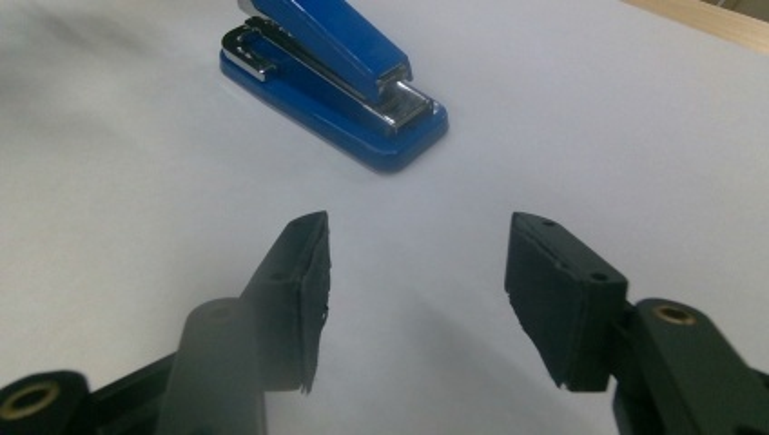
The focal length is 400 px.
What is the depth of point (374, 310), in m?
0.141
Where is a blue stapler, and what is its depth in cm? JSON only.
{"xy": [309, 55], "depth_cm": 19.3}
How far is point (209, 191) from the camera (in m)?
0.173
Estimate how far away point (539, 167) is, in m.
0.184
